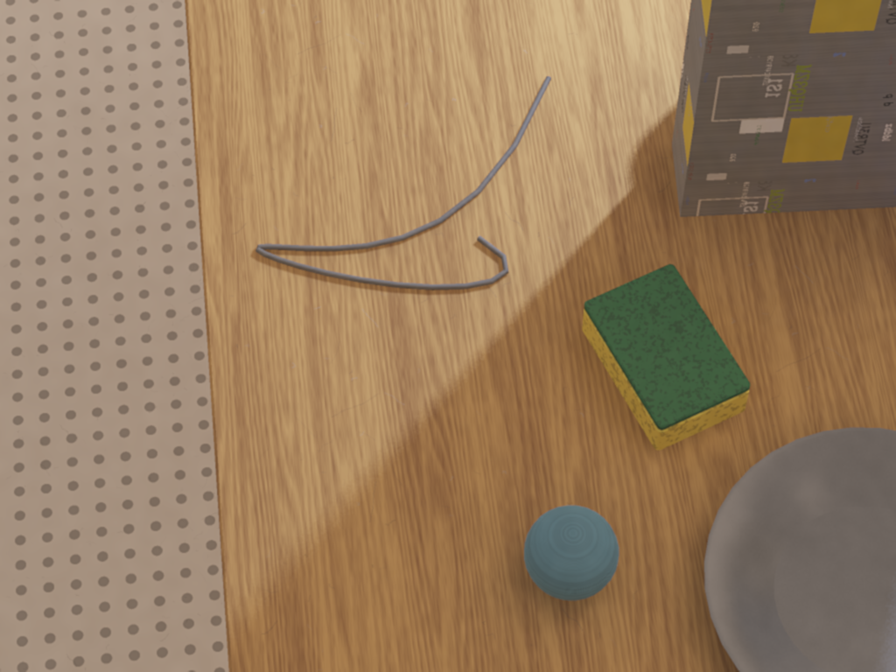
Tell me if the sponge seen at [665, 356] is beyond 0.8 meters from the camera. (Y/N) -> Y
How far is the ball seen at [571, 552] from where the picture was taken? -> 1.33 meters
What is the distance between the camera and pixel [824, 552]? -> 1.38 meters
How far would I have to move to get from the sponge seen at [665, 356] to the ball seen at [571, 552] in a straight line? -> 0.16 meters
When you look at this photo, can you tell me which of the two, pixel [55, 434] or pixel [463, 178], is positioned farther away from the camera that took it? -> Pixel [55, 434]
